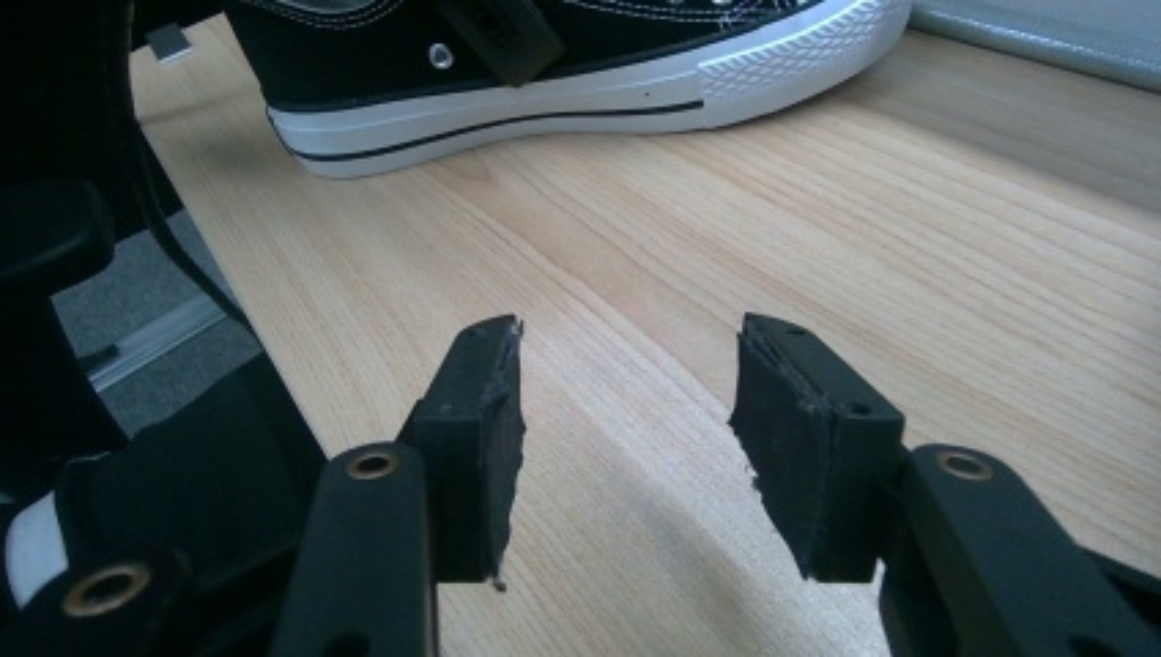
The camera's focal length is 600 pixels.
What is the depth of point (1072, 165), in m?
0.188
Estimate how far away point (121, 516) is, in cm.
25.3
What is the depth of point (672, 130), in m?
0.231
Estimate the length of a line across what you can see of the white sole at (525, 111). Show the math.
Physical span ≈ 24.1 cm
Opposite edges: (300, 156), (896, 39)
Span in the image = sqrt((896 - 300)^2 + (156 - 39)^2) = 607 px
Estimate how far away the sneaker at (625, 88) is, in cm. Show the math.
Physical span ≈ 22.1 cm
Opposite edges: (264, 88), (825, 88)
Span in the image = 825 - 264 = 561 px
Depth = focal length * physical span / span in the image = 600 * 22.1 / 561 = 23.6 cm
